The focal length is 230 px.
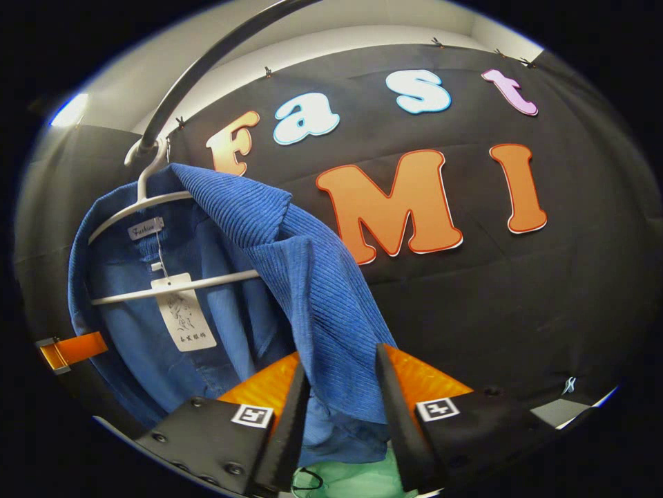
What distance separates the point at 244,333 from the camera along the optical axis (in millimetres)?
175

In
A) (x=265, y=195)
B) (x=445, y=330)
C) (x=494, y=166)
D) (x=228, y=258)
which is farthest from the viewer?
(x=445, y=330)

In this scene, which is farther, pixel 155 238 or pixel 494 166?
pixel 494 166

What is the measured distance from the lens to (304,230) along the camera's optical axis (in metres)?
0.15

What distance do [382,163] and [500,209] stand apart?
1.195 feet

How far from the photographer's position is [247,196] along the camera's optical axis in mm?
148

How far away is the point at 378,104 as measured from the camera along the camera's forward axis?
53.4 cm

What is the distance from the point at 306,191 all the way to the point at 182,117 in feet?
3.03

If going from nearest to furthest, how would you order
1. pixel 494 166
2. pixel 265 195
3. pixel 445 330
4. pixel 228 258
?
pixel 265 195, pixel 228 258, pixel 494 166, pixel 445 330

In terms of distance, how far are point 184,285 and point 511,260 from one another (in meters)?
0.72

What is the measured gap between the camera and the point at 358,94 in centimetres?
54.8

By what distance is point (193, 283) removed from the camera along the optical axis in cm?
17.5

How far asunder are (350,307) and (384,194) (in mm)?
487

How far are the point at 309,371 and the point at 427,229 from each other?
52.8 cm

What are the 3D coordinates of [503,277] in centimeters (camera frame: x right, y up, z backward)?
(49.8, -9.1, -49.5)

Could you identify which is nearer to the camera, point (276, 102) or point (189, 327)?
point (189, 327)

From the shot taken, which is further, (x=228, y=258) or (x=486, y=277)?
(x=486, y=277)

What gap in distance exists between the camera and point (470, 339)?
1.806ft

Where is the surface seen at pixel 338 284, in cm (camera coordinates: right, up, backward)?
(0.4, -2.6, -14.0)

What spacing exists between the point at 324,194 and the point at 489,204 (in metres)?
0.47

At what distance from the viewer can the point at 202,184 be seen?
0.14 meters

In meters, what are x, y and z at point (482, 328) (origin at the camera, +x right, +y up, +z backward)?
(0.472, -0.281, -0.534)

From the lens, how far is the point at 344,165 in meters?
0.58
